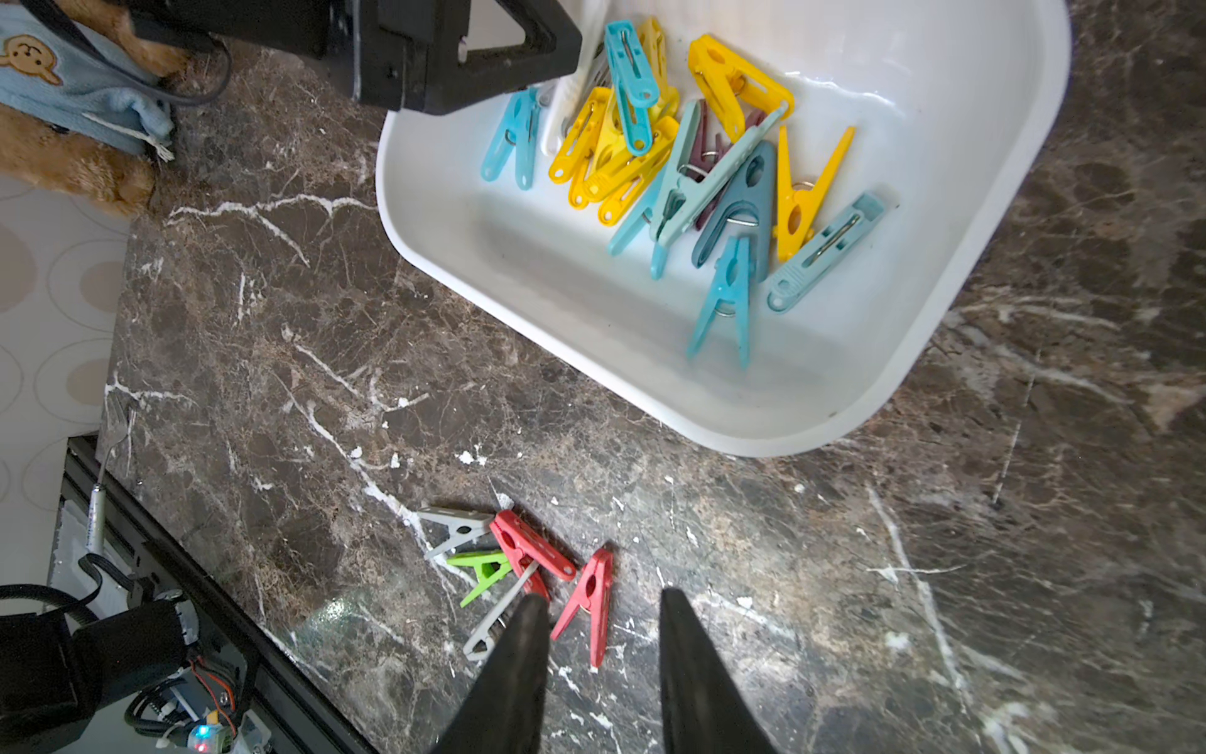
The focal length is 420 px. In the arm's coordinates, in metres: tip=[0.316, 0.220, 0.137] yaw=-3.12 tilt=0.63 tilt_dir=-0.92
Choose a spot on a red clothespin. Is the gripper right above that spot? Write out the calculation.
Red clothespin: at (592, 592)
Spot straight below the gripper: (704, 492)
Offset right in the image: about -0.056 m
Offset up in the image: about -0.053 m
Image right, in the arm's axes = (cos(yaw), sin(yaw)) = (cos(-3.12), sin(-3.12)) = (-1.000, -0.022)
Image up, in the arm's axes = (-sin(yaw), cos(yaw)) = (0.022, -1.000)
Move = offset right * image right + offset up * image up = -0.056 * (-1.000, -0.022) + (-0.053) * (0.022, -1.000) = (0.055, 0.054) m
Target = tip + move = (0.316, 0.220) + (0.055, 0.054) = (0.371, 0.274) m
Length of the move = sqrt(0.055^2 + 0.054^2) = 0.077 m
Lined up (within 0.02 m)? 0.077 >= 0.02, so no
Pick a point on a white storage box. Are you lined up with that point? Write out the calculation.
White storage box: at (944, 76)
Spot straight below the gripper: (704, 492)
Offset right in the image: about 0.090 m
Offset up in the image: about 0.152 m
Image right, in the arm's axes = (cos(yaw), sin(yaw)) = (cos(-3.12), sin(-3.12)) = (-1.000, -0.022)
Image up, in the arm's axes = (-sin(yaw), cos(yaw)) = (0.022, -1.000)
Move = offset right * image right + offset up * image up = 0.090 * (-1.000, -0.022) + 0.152 * (0.022, -1.000) = (-0.087, -0.154) m
Target = tip + move = (0.316, 0.220) + (-0.087, -0.154) = (0.229, 0.066) m
Length of the move = sqrt((-0.087)^2 + (-0.154)^2) = 0.177 m
Lined up (within 0.02 m)? 0.177 >= 0.02, so no
